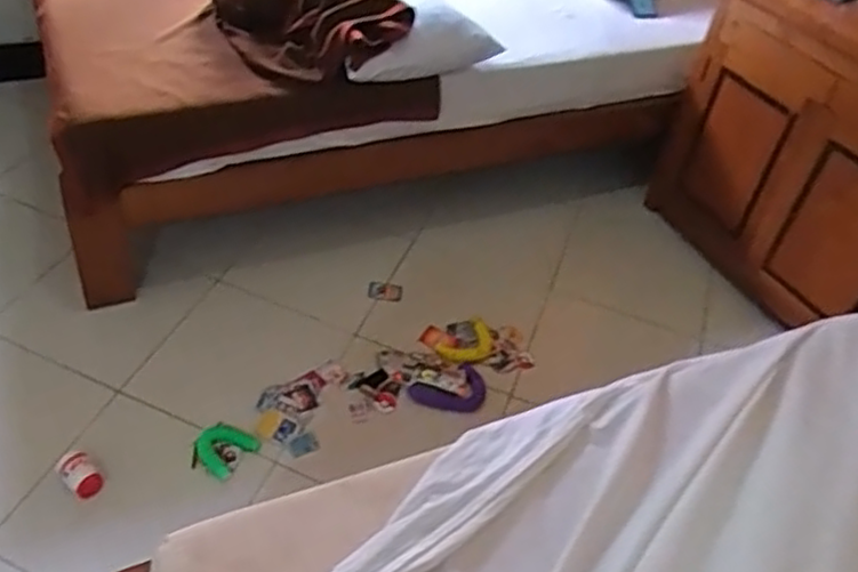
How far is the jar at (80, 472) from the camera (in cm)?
151.2
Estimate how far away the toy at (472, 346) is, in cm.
186.7
